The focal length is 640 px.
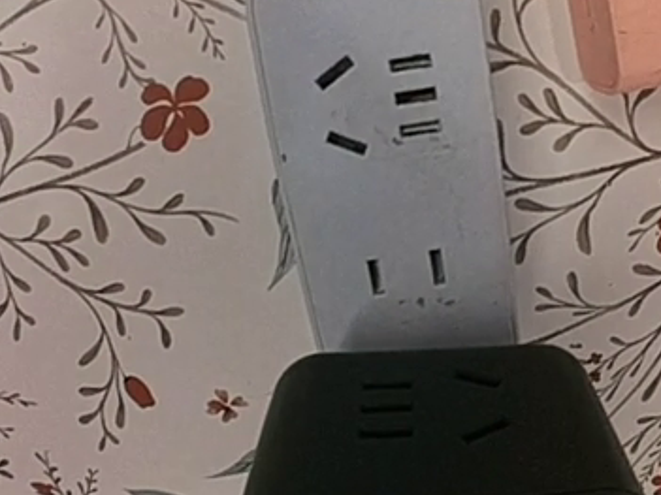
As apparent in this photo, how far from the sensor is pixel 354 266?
0.13 meters

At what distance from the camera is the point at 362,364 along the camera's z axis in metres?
0.11

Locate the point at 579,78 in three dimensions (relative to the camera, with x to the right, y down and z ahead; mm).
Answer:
(58, -40, 140)

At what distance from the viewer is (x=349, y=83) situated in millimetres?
118

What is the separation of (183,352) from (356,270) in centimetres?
6.6

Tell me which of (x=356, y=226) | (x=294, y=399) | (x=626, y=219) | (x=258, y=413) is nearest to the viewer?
(x=294, y=399)

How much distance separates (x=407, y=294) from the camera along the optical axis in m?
0.13

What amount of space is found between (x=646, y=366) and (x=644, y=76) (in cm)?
9.1

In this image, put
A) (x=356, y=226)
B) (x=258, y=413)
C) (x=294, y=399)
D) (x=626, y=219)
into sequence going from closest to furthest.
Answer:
(x=294, y=399)
(x=356, y=226)
(x=626, y=219)
(x=258, y=413)

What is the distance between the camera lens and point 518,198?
15.1cm

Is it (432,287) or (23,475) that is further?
(23,475)

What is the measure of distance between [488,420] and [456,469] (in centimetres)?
1.1

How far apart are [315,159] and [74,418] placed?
0.12 meters

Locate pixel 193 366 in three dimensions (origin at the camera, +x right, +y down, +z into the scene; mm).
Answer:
(-38, 32, 172)

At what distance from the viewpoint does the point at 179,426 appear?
18.0 centimetres

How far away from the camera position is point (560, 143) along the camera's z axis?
145mm

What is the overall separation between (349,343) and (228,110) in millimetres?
61

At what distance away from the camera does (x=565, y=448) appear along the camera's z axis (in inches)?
3.22

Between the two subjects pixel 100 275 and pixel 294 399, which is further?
pixel 100 275

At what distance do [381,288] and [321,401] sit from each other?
0.04 m

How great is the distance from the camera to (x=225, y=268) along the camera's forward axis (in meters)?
0.16

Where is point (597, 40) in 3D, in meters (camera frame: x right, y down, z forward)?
(0.055, -0.044, 0.120)

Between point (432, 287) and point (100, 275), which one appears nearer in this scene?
point (432, 287)
